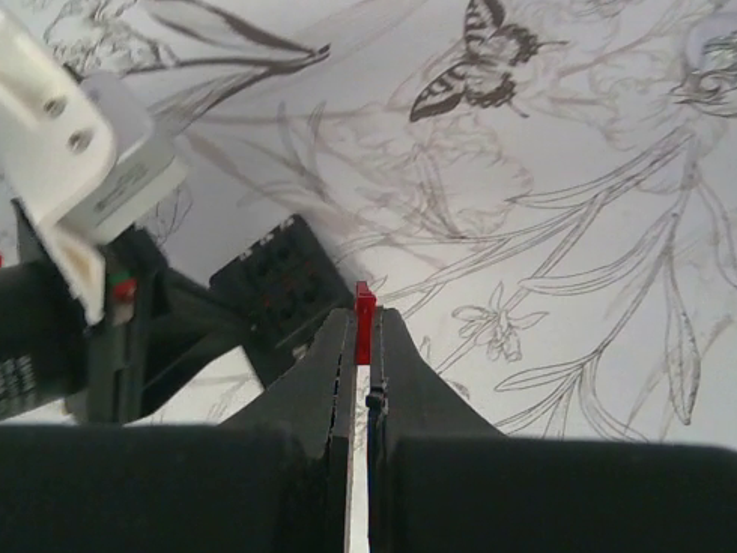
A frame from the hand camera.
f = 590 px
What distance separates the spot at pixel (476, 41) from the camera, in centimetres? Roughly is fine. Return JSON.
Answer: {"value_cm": 33}
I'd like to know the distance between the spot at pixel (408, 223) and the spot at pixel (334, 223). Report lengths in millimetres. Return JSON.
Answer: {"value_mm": 45}
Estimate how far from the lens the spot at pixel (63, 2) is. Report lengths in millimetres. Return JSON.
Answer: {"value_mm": 485}
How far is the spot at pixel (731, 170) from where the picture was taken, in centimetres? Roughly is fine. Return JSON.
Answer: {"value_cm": 27}
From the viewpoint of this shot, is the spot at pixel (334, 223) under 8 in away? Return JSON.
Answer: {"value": false}
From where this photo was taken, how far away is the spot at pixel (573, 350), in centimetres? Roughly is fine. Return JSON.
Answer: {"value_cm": 28}
